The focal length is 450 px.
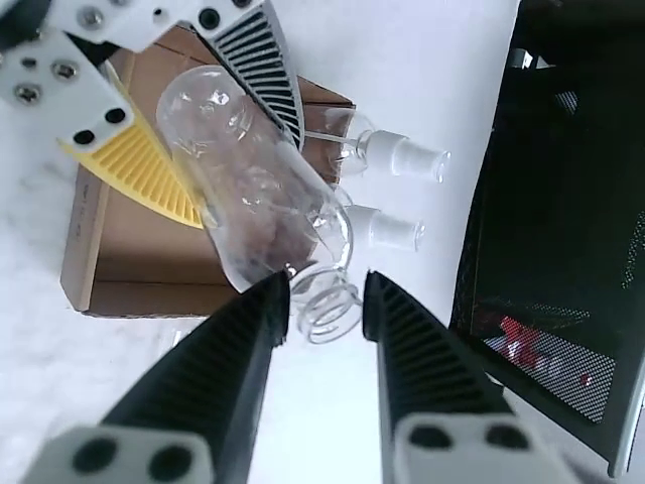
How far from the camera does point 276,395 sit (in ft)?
1.294

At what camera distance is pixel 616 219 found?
1.729 feet

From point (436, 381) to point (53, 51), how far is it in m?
0.131

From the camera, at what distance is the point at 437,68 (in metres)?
0.428

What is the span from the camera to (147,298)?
0.289 m

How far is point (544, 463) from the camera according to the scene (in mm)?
73

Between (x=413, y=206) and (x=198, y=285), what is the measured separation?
8.91 inches

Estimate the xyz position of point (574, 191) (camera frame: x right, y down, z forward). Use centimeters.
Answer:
(30.9, -6.5, 57.9)

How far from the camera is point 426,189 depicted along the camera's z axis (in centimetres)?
45.6

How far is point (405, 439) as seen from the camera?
0.076 metres

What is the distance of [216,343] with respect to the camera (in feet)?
0.336

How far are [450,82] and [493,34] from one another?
0.254 feet

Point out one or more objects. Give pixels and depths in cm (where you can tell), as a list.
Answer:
- black mesh panel [564,202]
- box [112,262]: 28.6 cm

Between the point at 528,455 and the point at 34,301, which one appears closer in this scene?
the point at 528,455

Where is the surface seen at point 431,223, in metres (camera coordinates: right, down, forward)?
(0.104, -0.020, 0.471)

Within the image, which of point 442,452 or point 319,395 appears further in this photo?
point 319,395

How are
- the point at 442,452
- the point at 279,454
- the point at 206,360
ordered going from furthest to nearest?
the point at 279,454 > the point at 206,360 > the point at 442,452

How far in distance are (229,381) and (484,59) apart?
0.465m
